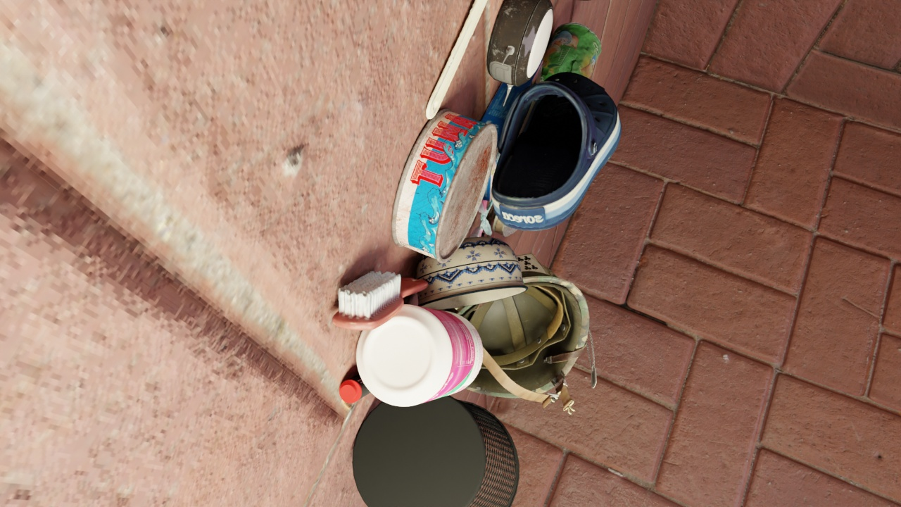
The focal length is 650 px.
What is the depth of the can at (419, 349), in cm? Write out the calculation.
Opposite edges: (356, 355), (483, 355)
Physical span across the view ≈ 12.4 cm
Apparent span = 483 - 356 = 127 px
Distance from the camera = focal length × physical span / apparent span = 650 × 12.4 / 127 = 63.5 cm
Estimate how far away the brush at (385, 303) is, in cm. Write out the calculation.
Opposite edges: (336, 326), (420, 279)
Physical span across the view ≈ 8.1 cm
Apparent span = √((420 - 336)² + (326 - 279)²) = 96 px
Distance from the camera = focal length × physical span / apparent span = 650 × 8.1 / 96 = 54.8 cm
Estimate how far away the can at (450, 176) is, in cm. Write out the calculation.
Opposite edges: (465, 116), (420, 253)
Physical span across the view ≈ 12.8 cm
Apparent span = √((465 - 420)² + (253 - 116)²) = 144 px
Distance from the camera = focal length × physical span / apparent span = 650 × 12.8 / 144 = 57.8 cm
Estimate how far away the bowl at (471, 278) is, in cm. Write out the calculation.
Opposite edges: (417, 295), (522, 273)
Physical span across the view ≈ 10.9 cm
Apparent span = √((522 - 417)² + (295 - 273)²) = 107 px
Distance from the camera = focal length × physical span / apparent span = 650 × 10.9 / 107 = 66.2 cm
